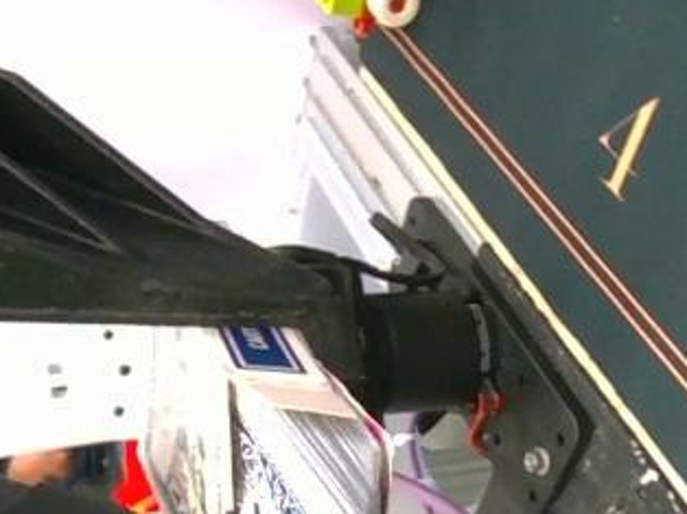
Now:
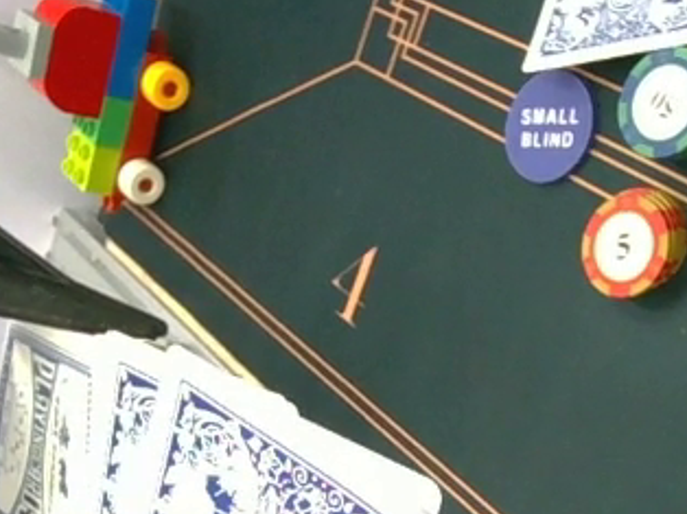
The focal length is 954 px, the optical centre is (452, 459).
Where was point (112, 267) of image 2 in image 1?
[365, 100]
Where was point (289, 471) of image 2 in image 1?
moved
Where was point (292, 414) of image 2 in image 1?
moved
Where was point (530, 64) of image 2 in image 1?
out of view
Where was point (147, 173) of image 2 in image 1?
out of view
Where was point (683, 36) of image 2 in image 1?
out of view
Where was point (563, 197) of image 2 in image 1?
out of view
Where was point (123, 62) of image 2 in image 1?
out of view
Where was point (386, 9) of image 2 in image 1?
out of view
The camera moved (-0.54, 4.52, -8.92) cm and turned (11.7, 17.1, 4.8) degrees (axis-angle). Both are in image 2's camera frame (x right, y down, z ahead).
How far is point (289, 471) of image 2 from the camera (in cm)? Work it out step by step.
In image 1: it moved, so can't triangulate
Estimated depth ≈ 16.2 cm
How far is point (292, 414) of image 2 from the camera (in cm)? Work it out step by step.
In image 1: it moved, so can't triangulate
Estimated depth ≈ 16.2 cm
